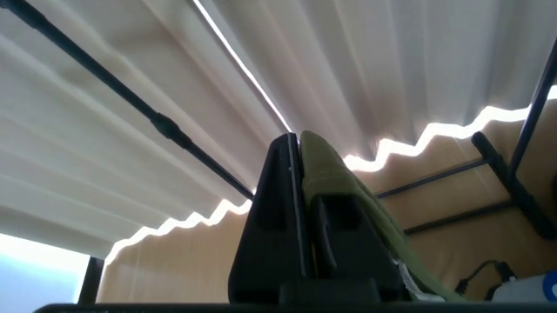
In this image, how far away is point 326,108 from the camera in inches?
38.07

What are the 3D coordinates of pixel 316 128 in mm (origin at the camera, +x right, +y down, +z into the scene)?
(149, -100, 1041)

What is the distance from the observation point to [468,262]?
92.4cm

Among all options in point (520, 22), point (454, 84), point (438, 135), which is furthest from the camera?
point (438, 135)

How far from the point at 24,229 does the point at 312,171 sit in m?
1.75

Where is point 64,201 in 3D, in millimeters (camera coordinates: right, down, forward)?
(-918, 200, 1241)

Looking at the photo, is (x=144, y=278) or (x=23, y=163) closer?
(x=23, y=163)

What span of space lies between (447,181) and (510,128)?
308 millimetres

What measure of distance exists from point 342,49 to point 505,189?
75.9 centimetres

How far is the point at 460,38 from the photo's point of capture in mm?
795

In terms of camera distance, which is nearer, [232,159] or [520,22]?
[520,22]

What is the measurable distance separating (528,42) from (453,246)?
668 mm

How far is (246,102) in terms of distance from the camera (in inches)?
35.28

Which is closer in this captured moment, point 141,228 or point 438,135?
point 438,135

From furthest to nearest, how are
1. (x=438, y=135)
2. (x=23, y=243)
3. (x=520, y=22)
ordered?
(x=23, y=243)
(x=438, y=135)
(x=520, y=22)

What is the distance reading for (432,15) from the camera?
2.420 ft

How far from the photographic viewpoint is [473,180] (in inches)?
40.84

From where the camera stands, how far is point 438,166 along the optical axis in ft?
3.66

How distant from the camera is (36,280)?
1403 mm

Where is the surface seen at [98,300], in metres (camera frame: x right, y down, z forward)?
(-0.981, 0.807, 1.579)

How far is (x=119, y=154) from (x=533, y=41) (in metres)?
1.37

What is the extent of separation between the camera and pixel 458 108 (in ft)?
3.38

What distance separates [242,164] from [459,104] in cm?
82.4
